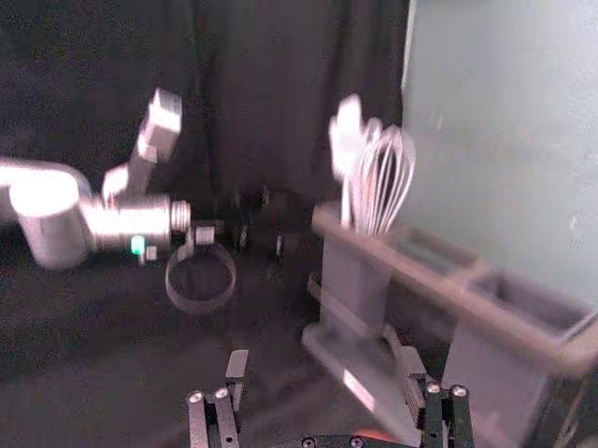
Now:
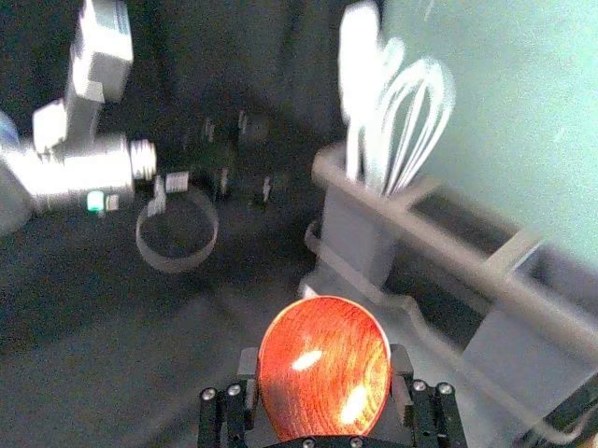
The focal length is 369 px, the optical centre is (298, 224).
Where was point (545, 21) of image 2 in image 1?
[541, 122]
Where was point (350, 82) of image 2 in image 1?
[338, 146]
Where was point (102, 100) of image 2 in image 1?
[155, 160]
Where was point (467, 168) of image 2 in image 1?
[489, 255]
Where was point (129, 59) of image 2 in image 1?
[177, 131]
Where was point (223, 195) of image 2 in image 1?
[242, 247]
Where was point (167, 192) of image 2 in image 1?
[196, 243]
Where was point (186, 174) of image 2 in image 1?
[212, 228]
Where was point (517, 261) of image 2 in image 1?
[475, 279]
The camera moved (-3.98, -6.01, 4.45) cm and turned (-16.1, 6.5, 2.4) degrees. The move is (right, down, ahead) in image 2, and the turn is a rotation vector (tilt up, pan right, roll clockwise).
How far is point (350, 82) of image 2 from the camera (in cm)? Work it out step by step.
Match in image 1: (338, 146)
Lens distortion: small
Without the rotation = (338, 146) rotated by (16.1, -6.5, -2.4) degrees = (292, 27)
Disparity in x = 292 - 350 = -58 px
Pixels from centre = 292 - 298 = -6 px
Depth = (focal length × move right - pixels from centre × move ahead) / disparity = (369 × (-3.98) - (-6) × 4.45) / (-58) = (-1468.62 - (-26.7)) / (-58) = -1441.92 / (-58) = 24.9 cm
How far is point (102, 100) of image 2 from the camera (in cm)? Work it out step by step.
Match in image 1: (155, 160)
Lens distortion: small
Without the rotation = (155, 160) rotated by (16.1, -6.5, -2.4) degrees = (82, 45)
Disparity in y = 45 - 100 = -55 px
Pixels from centre = 45 - 224 = -179 px
Depth = (focal length × move down - pixels from centre × move ahead) / disparity = (369 × (-6.01) - (-179) × 4.45) / (-55) = (-2217.69 - (-796.55)) / (-55) = -1421.14 / (-55) = 25.8 cm
